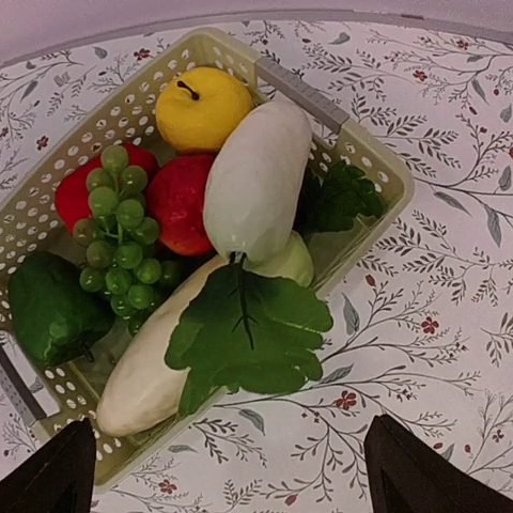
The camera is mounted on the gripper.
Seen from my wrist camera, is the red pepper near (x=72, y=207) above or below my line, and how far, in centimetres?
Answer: up by 1.2 cm
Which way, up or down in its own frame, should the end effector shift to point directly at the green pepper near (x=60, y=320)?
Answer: down
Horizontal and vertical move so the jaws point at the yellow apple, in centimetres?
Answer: left by 1.6 cm, up by 8.0 cm
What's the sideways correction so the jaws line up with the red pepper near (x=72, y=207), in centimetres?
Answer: left by 11.1 cm
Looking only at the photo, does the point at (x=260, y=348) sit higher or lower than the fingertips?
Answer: higher
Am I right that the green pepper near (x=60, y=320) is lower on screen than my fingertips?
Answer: no
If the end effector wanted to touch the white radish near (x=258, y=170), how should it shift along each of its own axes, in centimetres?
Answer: right by 1.7 cm, up by 4.6 cm, forward by 13.1 cm
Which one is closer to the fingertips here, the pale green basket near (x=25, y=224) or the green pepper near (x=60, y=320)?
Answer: the green pepper
